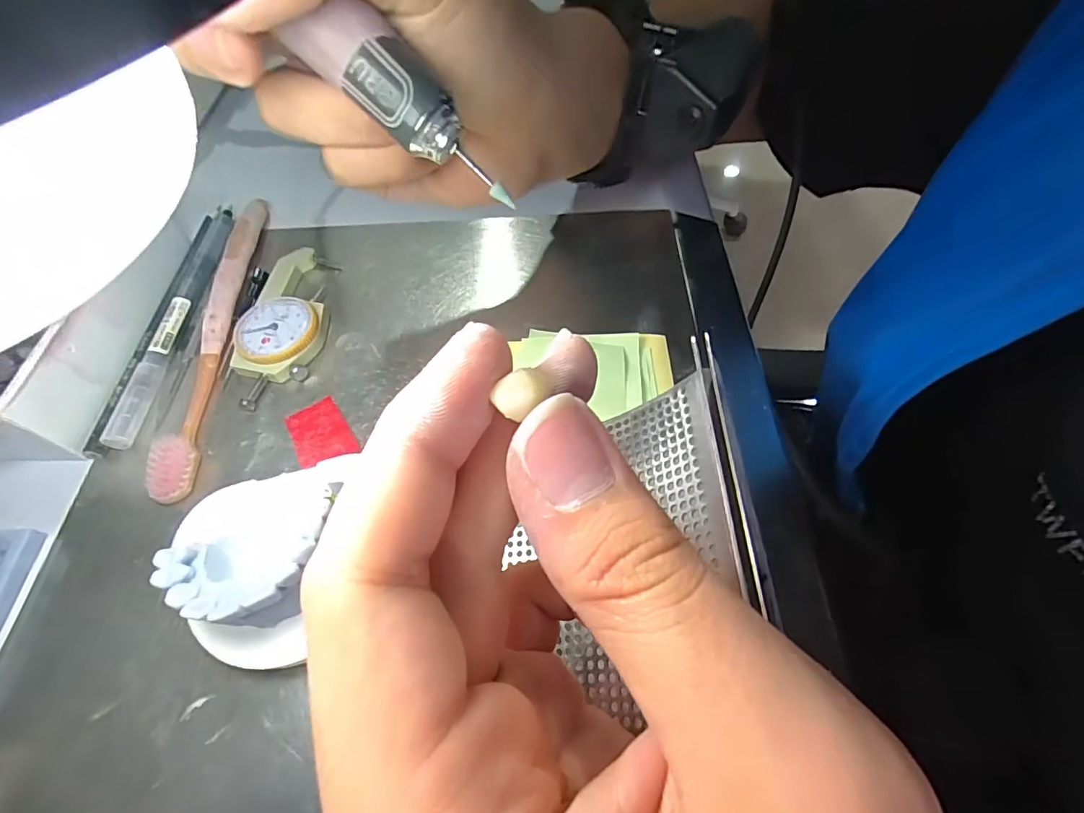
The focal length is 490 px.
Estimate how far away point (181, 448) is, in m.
0.23
